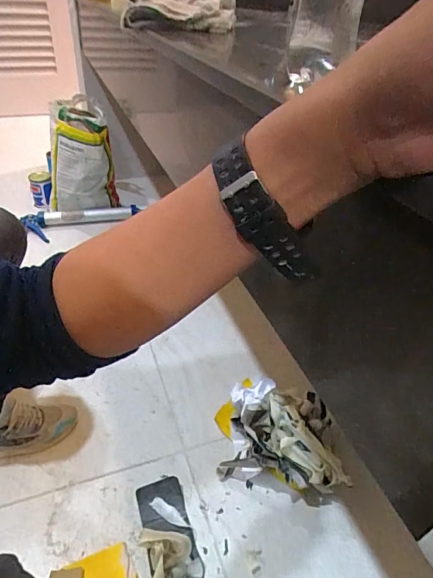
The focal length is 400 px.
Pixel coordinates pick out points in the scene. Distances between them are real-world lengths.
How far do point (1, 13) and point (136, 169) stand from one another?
1.25 m

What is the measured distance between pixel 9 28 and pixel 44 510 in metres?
2.53

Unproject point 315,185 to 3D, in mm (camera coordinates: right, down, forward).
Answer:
(50, -52, 200)

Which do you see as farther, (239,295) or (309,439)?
(239,295)

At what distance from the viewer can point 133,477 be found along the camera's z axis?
0.88 m

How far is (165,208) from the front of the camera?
0.784 ft

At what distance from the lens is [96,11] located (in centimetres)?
181.3

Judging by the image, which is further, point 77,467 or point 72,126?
point 72,126

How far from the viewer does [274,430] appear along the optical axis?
0.86m

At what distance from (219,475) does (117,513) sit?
0.23 m

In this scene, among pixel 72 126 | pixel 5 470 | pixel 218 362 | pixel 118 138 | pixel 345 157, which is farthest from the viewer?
pixel 118 138

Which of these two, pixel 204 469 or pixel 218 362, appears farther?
pixel 218 362

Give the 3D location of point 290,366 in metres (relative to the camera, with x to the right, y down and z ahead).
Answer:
(0.222, 0.232, 1.213)

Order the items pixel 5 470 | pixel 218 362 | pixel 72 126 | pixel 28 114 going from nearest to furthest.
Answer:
pixel 5 470, pixel 218 362, pixel 72 126, pixel 28 114

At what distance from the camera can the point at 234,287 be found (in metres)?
1.16

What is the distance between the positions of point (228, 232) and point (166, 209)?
0.04 meters

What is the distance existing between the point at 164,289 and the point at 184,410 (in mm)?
833

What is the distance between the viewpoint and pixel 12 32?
7.249 ft

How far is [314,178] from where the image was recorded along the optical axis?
198 mm

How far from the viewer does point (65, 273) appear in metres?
0.27

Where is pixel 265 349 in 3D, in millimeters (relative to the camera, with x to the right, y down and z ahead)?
(150, 184, 1232)

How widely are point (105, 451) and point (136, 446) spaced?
0.07 m

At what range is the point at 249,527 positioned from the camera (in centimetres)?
81.8
